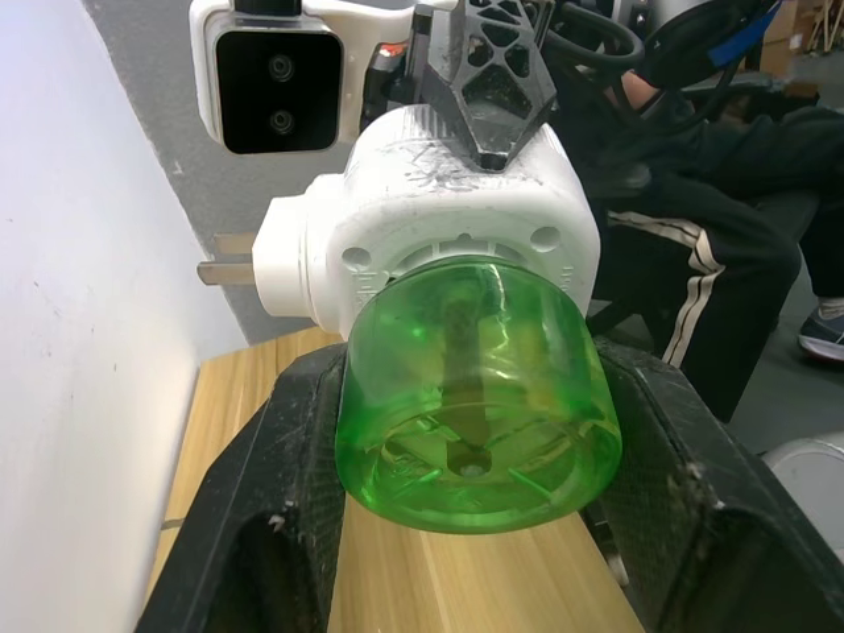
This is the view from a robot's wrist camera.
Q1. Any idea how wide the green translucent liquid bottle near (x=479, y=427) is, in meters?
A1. approximately 0.038m

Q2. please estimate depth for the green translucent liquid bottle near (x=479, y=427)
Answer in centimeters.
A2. approximately 7.2cm

